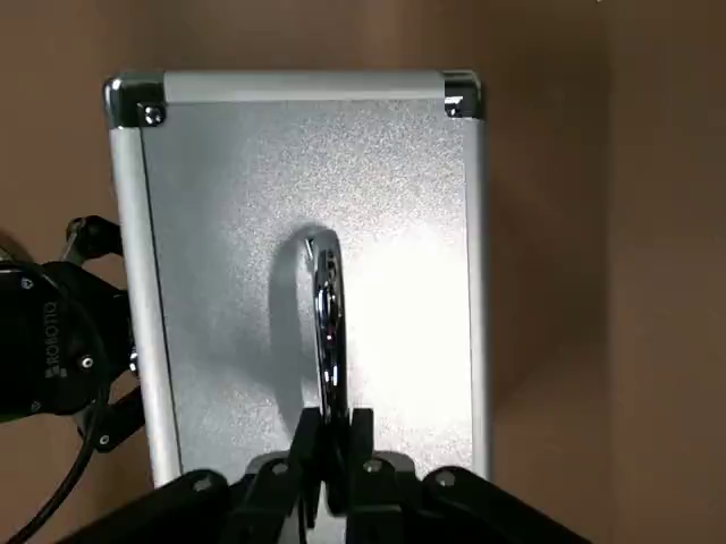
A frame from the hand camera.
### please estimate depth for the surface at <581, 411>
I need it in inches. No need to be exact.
~14 in

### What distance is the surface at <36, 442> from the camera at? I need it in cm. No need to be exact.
~51 cm

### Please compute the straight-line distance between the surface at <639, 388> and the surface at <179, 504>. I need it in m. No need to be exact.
~0.34 m

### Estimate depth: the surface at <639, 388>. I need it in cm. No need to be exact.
~33 cm

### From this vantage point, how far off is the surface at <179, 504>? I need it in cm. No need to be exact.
~9 cm

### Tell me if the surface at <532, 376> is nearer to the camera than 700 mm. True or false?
true

